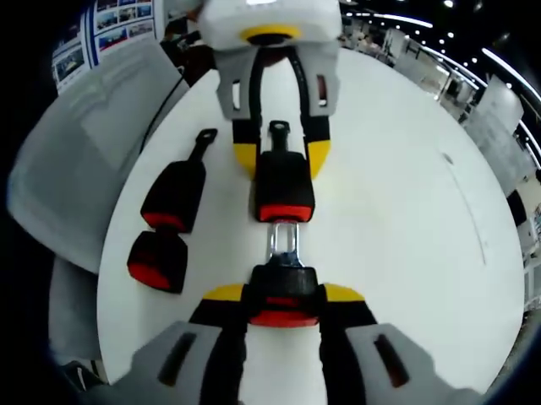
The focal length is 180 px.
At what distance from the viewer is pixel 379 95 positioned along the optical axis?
0.381m

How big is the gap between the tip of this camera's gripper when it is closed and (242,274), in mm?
37

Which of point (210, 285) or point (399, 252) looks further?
point (399, 252)

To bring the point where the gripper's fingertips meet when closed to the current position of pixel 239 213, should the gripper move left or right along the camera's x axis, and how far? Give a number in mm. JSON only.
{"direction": "left", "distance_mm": 39}

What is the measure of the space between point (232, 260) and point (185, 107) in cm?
30.8

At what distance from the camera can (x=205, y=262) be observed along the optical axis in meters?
0.144

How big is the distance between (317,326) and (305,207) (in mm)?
102

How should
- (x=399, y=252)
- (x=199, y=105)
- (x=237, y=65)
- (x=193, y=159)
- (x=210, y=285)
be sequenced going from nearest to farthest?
(x=237, y=65) → (x=210, y=285) → (x=399, y=252) → (x=193, y=159) → (x=199, y=105)

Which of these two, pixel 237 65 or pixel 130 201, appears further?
pixel 130 201

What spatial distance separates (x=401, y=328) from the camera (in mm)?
114

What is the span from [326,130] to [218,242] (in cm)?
13.7

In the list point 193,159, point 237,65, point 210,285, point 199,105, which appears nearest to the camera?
point 237,65

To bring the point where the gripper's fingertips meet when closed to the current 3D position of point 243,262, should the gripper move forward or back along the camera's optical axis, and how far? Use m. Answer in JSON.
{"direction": "forward", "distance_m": 0.021}

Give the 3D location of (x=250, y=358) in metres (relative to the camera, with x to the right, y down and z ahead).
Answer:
(-0.021, 0.122, 0.105)

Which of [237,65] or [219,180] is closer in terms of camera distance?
[237,65]

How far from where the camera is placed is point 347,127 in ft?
0.848

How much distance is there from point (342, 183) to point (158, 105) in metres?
0.366

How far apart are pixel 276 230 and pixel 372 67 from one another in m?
1.067

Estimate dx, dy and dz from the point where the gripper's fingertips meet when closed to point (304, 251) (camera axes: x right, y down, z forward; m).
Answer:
(0.021, -0.022, 0.029)

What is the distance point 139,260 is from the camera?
0.106 metres

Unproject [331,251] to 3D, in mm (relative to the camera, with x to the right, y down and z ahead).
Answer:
(51, 40, 156)

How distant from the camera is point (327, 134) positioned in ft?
0.459

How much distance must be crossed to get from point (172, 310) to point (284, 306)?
0.100m

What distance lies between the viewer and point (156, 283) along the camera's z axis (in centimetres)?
10.8

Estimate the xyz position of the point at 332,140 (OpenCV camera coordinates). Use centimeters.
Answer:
(8.1, -9.6, 23.6)

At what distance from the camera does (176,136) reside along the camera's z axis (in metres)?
0.230

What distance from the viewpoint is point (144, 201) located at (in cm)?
13.3
